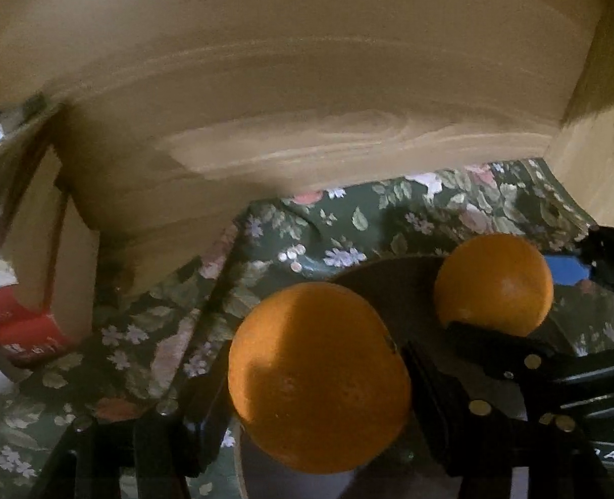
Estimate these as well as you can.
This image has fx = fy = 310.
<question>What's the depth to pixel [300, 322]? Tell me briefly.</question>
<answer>About 8 centimeters.</answer>
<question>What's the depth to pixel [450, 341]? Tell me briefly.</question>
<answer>About 13 centimeters.</answer>
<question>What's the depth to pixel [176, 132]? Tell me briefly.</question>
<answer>About 18 centimeters.</answer>
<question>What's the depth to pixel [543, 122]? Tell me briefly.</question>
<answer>About 27 centimeters.</answer>
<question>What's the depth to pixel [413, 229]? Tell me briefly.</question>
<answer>About 23 centimeters.</answer>
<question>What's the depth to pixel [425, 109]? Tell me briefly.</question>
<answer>About 23 centimeters.</answer>
